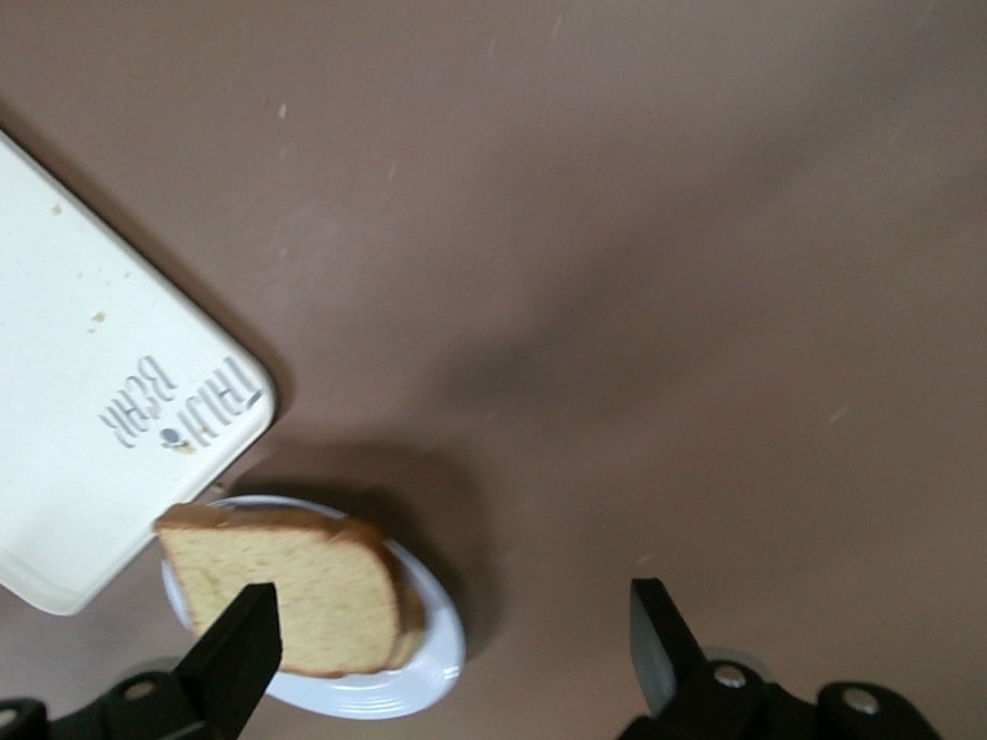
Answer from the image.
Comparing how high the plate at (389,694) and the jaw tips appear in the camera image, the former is lower.
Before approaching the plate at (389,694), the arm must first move 0.068 m to the left and 0.215 m down.
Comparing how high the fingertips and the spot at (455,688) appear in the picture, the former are higher.
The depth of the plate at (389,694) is 0.447 m.
